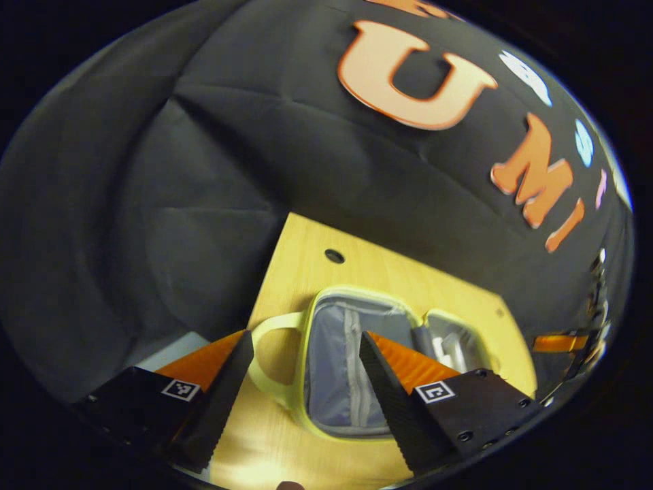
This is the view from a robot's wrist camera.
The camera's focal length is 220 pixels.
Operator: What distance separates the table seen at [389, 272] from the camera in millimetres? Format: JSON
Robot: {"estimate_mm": 632}
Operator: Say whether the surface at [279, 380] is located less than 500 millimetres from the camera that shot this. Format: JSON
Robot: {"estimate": true}
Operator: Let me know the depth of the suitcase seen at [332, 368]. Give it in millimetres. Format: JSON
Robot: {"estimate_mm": 267}
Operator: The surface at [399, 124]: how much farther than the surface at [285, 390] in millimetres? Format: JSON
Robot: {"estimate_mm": 201}
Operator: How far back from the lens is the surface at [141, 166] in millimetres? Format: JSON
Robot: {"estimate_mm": 352}
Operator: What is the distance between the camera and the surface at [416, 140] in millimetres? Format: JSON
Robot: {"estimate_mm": 427}
